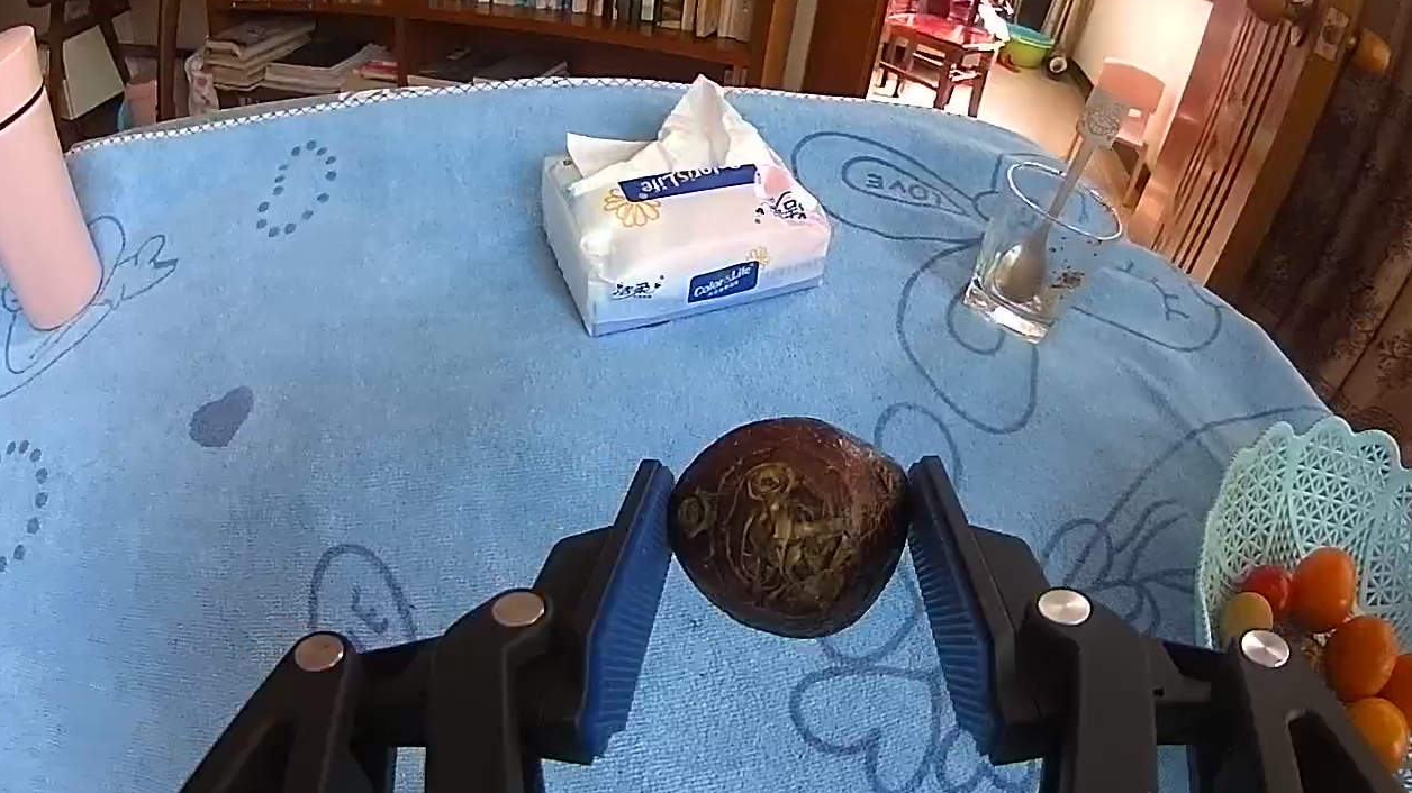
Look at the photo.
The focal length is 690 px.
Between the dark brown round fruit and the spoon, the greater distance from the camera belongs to the spoon.
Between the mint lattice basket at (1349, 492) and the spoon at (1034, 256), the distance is 21.4 cm.
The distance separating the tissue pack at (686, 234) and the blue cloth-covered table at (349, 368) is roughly 16.5 cm.
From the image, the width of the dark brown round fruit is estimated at 3.9 cm.
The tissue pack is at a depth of 30.6 cm.
